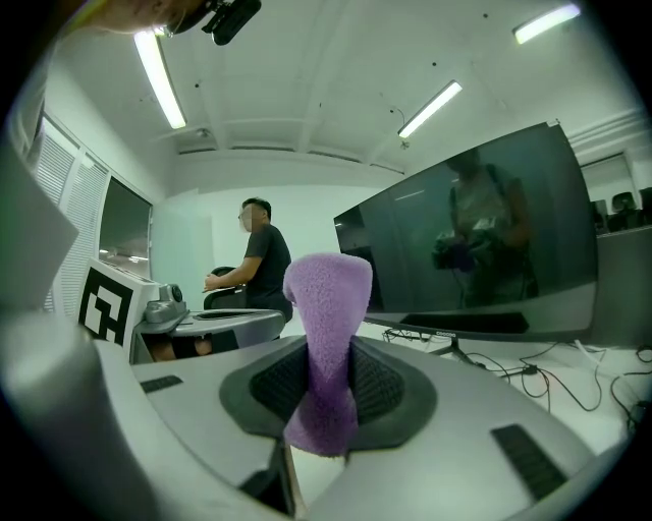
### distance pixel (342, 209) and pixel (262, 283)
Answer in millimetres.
~2227 millimetres

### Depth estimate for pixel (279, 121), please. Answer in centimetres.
~199.3 centimetres

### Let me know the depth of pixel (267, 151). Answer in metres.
~2.419 metres

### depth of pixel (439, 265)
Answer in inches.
~10.9 inches

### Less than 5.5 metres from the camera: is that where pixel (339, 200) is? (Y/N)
Y

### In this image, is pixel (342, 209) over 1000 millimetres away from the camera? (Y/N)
Y

